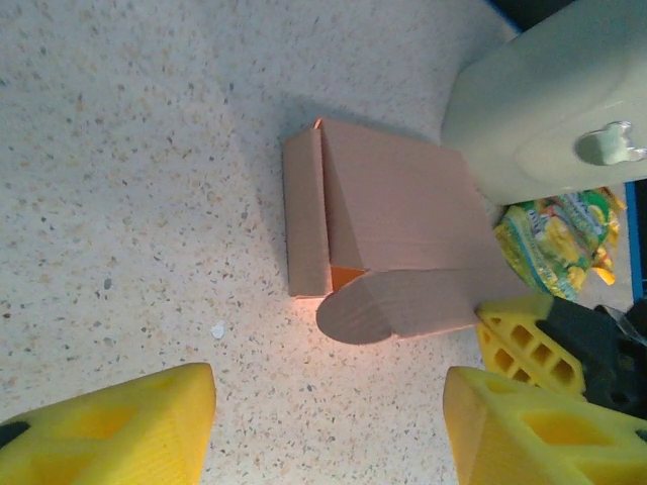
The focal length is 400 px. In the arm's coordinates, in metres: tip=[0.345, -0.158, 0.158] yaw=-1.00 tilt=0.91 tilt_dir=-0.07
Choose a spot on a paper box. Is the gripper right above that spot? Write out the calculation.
Paper box: pixel (391, 236)
Where the gripper would land: (163, 353)
Error right in the picture ≈ 0.105 m
Error up in the picture ≈ 0.066 m
Picture right, in the arm's axes = (cos(yaw), sin(yaw)) = (cos(-1.00), sin(-1.00)) = (0.540, -0.841)
Picture up, in the arm's axes = (-sin(yaw), cos(yaw)) = (0.841, 0.540)
Move = error right × picture right + error up × picture up = 0.105 × (0.540, -0.841) + 0.066 × (0.841, 0.540) = (0.112, -0.053) m
Goal = tip + move = (0.345, -0.158) + (0.112, -0.053) = (0.457, -0.211) m
Length of the move = √(0.112² + (-0.053)²) = 0.124 m
Lined up (within 0.02 m)? 0.124 ≥ 0.02, so no
